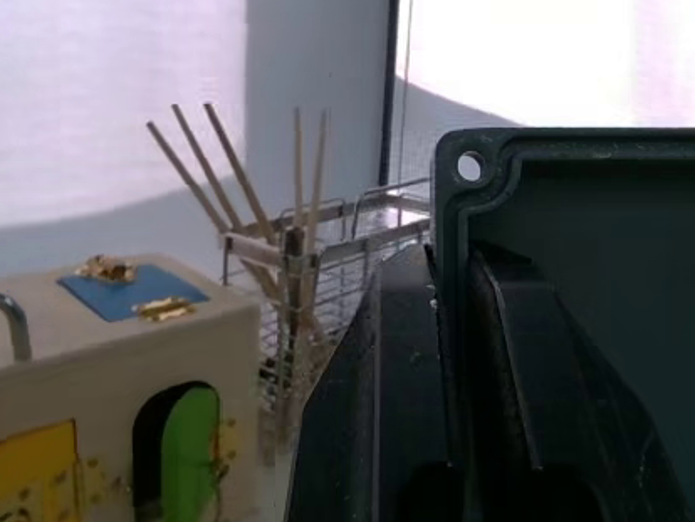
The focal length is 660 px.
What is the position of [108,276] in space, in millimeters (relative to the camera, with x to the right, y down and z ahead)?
(-144, 8, 409)

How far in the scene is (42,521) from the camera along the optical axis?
1.061 ft

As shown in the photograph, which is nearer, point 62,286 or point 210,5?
point 62,286

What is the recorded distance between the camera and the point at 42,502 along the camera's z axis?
32.1 centimetres

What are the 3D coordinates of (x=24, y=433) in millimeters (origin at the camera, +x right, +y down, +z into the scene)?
(-146, 78, 311)

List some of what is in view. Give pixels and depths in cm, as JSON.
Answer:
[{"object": "lid", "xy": [687, 311], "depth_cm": 10.3}]

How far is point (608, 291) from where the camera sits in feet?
0.337

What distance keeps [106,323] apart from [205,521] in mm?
131

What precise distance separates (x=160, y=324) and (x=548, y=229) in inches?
11.09

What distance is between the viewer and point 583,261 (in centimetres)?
10.2

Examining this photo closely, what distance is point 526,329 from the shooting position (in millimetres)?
70

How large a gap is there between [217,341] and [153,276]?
0.073m

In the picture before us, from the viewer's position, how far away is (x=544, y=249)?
102 mm

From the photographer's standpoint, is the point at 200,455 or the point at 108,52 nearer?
the point at 200,455

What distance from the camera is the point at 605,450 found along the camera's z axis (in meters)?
0.061

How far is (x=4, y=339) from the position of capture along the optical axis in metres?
0.319

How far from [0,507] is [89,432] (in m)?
0.047
